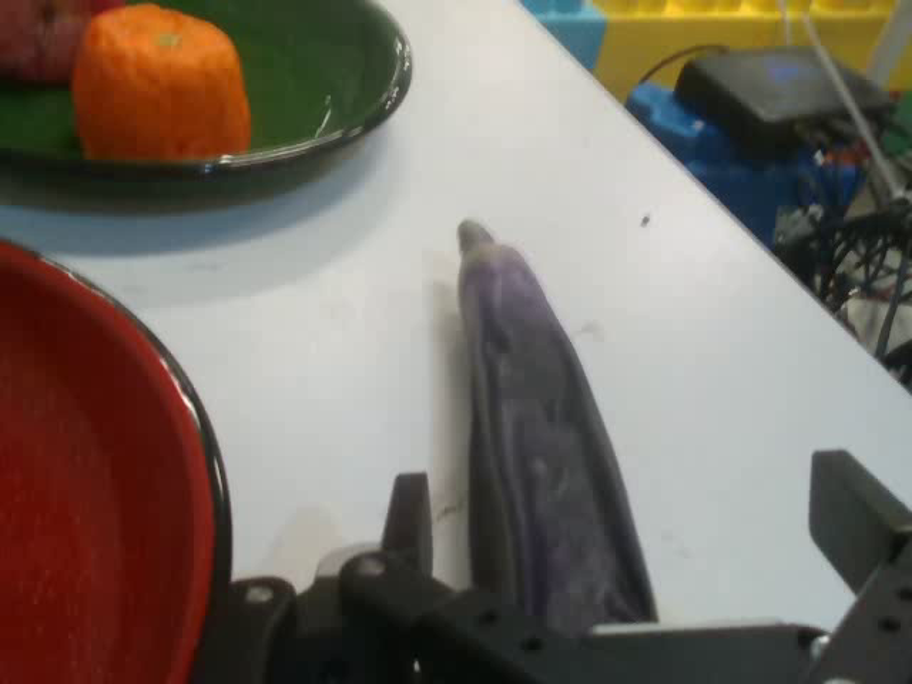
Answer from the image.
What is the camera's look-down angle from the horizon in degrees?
42

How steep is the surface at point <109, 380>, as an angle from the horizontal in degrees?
51

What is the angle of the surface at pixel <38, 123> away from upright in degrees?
89

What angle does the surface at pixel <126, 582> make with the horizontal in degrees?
31

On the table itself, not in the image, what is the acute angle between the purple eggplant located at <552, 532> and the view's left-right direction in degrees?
83

